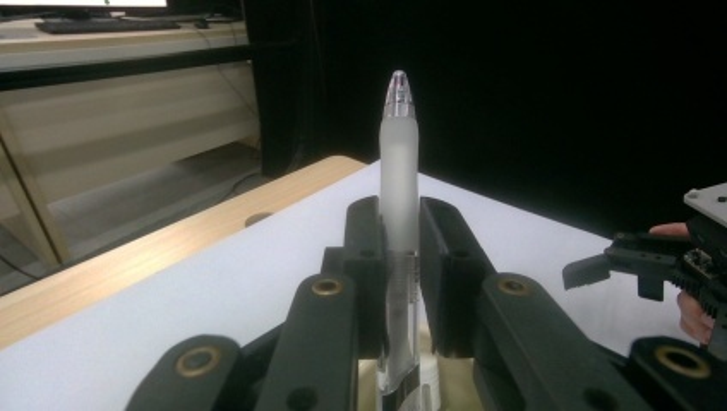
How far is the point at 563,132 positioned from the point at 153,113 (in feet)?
4.45

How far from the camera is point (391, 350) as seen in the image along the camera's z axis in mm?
88

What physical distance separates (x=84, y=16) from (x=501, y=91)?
151.6 centimetres

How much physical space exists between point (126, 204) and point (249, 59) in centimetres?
87.8

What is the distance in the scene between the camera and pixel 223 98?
1600 millimetres

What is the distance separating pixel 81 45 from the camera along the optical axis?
43.53 inches

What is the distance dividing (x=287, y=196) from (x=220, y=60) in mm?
778

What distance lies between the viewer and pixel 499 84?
0.82m

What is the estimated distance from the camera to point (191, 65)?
105.3 cm

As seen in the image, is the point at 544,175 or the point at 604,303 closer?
the point at 604,303

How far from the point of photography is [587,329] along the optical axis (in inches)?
13.91

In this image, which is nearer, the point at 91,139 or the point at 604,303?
the point at 604,303

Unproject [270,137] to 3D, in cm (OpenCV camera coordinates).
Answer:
(-40.1, -29.1, 159.1)

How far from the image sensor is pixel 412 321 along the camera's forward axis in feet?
0.30

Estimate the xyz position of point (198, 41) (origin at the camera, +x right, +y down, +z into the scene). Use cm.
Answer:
(-62.9, -62.2, 140.2)

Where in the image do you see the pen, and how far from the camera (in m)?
(398, 213), 0.093 m

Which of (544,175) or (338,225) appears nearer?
(338,225)

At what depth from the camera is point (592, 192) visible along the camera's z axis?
0.76 metres
